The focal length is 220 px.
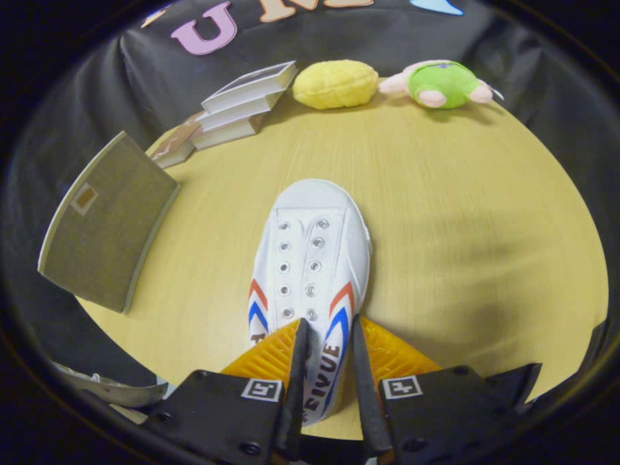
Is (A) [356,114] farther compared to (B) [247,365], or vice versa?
(A) [356,114]

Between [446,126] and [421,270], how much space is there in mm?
274

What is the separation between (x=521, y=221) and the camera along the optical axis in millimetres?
159

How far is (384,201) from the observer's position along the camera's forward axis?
22.7cm

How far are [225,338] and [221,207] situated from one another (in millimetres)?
201

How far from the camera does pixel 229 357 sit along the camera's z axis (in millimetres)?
180

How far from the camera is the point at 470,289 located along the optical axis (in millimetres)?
149

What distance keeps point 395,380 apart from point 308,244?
4.89 inches

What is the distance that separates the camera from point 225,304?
0.21 meters

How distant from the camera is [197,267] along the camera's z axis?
25.4 cm

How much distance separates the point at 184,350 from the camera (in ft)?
0.64

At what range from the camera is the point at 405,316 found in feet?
0.52

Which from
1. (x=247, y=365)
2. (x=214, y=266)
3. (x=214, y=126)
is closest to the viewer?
(x=247, y=365)

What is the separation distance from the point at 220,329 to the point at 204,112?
68.0 cm

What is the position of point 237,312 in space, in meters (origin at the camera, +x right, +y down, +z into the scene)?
(-0.076, 0.092, 0.205)

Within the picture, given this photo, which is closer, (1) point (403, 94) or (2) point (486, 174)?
(2) point (486, 174)

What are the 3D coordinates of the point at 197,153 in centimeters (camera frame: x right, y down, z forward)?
(-26.1, -20.6, 43.2)

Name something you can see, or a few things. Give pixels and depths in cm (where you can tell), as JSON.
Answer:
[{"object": "grey box lid", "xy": [107, 223]}, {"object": "yellow plush", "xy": [336, 85], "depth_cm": 30.6}, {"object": "green plush", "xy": [440, 85], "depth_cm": 22.9}, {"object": "wooden table", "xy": [475, 209], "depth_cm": 18.6}, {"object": "shoe", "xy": [308, 270], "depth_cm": 16.1}]
